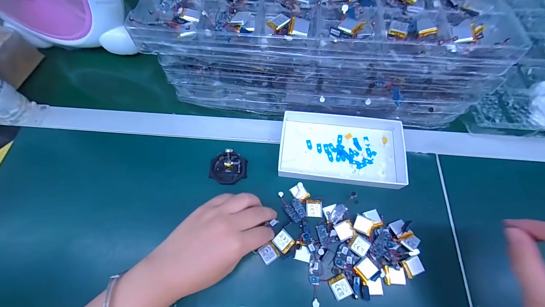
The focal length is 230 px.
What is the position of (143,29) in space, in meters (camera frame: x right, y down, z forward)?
(-0.147, -0.142, 0.261)

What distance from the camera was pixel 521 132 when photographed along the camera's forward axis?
338 mm

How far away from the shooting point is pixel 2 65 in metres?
0.394

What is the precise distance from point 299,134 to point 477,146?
275 mm

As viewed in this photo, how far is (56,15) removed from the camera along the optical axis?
37.9 cm

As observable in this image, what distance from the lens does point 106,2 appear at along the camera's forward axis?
1.184 ft

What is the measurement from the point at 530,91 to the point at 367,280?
435mm

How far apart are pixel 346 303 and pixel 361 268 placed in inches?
1.72

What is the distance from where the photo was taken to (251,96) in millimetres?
361

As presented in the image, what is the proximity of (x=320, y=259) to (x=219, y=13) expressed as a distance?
0.332 metres

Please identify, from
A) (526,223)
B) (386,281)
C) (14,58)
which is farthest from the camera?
(14,58)

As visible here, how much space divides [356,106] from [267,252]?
249 mm

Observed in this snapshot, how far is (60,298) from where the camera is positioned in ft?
1.170

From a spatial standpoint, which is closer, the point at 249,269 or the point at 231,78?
the point at 249,269

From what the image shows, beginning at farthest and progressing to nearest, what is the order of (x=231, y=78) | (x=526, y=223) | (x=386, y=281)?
1. (x=231, y=78)
2. (x=386, y=281)
3. (x=526, y=223)

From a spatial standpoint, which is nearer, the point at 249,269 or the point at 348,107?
the point at 249,269

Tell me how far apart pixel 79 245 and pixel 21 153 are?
0.174m

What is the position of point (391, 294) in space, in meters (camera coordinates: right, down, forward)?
(0.141, 0.168, 0.271)

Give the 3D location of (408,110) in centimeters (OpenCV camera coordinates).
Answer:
(20.4, -6.4, 34.3)

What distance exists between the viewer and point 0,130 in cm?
38.0

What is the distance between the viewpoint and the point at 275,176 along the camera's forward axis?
33.1 centimetres

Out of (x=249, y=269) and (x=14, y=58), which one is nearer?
(x=249, y=269)

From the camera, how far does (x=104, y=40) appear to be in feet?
1.352
